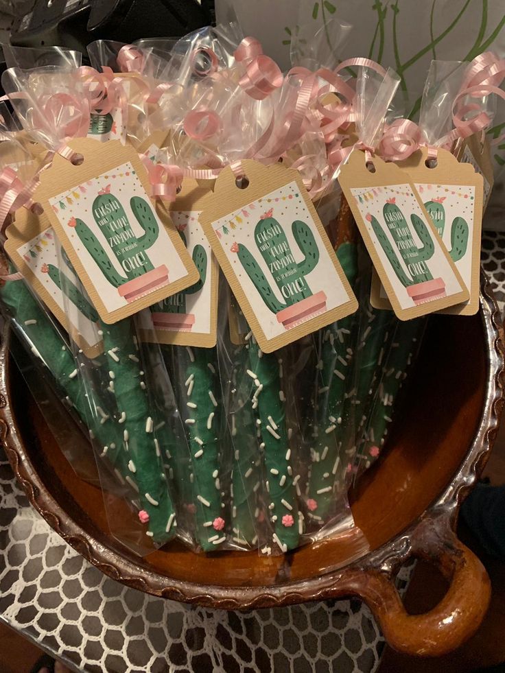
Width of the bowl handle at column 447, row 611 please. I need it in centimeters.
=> 6.5
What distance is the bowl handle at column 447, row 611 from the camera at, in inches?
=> 14.7
